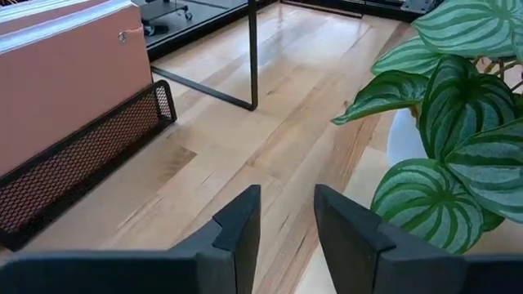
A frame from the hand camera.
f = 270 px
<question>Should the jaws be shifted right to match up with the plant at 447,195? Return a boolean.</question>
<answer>true</answer>
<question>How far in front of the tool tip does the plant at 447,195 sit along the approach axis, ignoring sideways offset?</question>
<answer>1.0 inches</answer>
